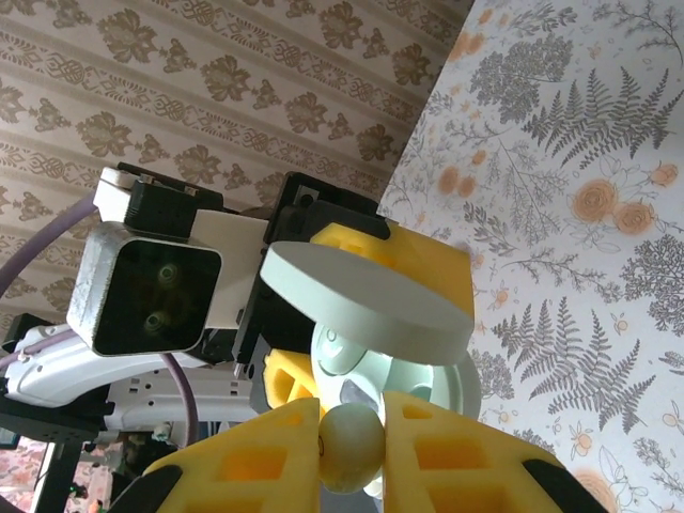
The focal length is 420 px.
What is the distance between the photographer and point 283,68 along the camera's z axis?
0.647 metres

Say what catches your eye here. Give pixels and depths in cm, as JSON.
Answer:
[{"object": "case", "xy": [401, 374], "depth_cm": 11.3}]

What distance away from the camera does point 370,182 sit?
0.781 meters

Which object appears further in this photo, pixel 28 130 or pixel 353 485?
pixel 28 130

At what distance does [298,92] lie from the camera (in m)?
0.669

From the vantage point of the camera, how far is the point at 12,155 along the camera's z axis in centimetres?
58.3

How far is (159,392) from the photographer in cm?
46.2

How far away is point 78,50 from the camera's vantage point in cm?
55.3

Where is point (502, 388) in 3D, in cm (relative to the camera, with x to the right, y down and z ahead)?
(15.9, 13.4, 41.9)

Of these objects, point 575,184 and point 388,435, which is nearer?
point 388,435

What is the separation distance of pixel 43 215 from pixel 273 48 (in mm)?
433

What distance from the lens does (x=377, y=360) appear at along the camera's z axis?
0.116 meters

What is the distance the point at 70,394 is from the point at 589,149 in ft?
1.807

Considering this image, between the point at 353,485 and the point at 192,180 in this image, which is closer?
the point at 353,485

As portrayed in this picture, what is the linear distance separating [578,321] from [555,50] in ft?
0.994

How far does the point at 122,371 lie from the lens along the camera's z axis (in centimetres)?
38.8

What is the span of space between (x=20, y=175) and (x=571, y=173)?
2.358ft

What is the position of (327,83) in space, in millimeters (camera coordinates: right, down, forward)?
(-29, -280, 677)
